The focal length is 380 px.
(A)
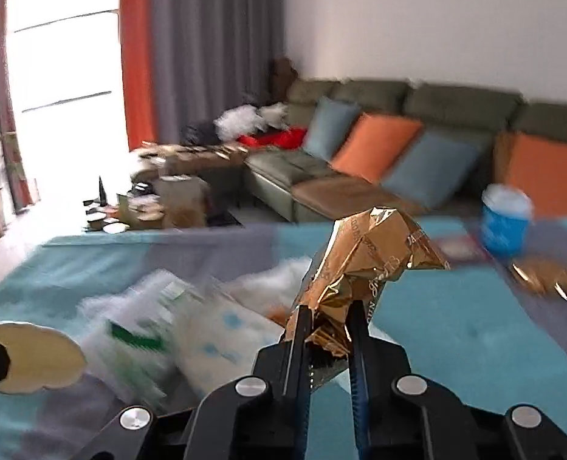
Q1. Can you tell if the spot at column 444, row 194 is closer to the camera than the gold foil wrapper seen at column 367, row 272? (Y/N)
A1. N.

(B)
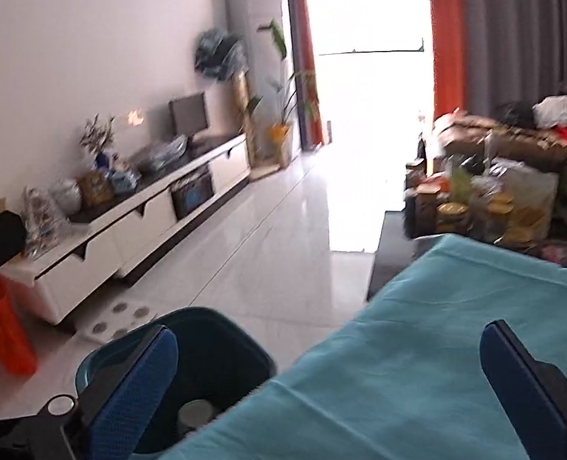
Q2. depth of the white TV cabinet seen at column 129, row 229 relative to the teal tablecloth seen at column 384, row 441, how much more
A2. 1.60 meters.

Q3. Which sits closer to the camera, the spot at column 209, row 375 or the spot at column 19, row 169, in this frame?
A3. The spot at column 209, row 375.

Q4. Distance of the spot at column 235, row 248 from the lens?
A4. 2.11 meters.

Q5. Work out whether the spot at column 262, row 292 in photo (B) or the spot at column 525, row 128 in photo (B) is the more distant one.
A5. The spot at column 525, row 128 in photo (B).

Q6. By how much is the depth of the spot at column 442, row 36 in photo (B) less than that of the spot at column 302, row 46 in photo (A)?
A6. 0.48 meters.

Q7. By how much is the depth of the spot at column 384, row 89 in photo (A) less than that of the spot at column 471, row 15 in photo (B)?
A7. 0.61 meters.

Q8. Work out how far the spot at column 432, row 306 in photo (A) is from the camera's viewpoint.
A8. 0.33 meters.

